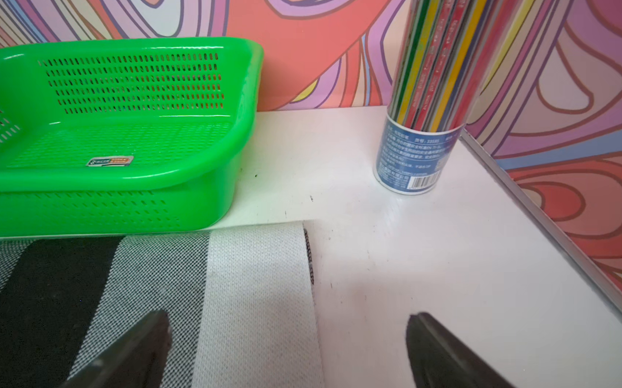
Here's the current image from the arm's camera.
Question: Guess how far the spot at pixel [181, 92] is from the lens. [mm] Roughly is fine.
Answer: 342 millimetres.

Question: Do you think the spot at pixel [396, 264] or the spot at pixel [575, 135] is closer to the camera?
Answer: The spot at pixel [396, 264].

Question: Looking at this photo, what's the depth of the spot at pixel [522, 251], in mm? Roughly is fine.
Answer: 227 millimetres.

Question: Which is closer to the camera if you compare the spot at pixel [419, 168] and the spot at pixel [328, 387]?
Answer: The spot at pixel [328, 387].

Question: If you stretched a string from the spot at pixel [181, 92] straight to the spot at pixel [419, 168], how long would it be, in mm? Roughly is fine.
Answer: 329 millimetres.

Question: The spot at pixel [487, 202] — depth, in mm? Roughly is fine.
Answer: 264 millimetres.

